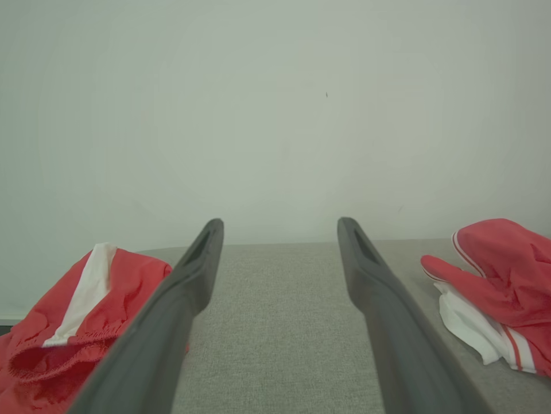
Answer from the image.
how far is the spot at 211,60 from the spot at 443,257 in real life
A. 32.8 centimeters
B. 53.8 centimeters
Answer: B. 53.8 centimeters
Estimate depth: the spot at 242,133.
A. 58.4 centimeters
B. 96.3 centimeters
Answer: A. 58.4 centimeters
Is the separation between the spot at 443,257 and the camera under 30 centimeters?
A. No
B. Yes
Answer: A. No
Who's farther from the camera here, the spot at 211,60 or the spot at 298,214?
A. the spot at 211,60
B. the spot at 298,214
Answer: B. the spot at 298,214
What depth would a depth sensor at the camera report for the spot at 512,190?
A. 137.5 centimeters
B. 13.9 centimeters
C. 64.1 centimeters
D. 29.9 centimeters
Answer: C. 64.1 centimeters
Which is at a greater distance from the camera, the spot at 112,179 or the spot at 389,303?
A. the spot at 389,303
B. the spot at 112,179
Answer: B. the spot at 112,179
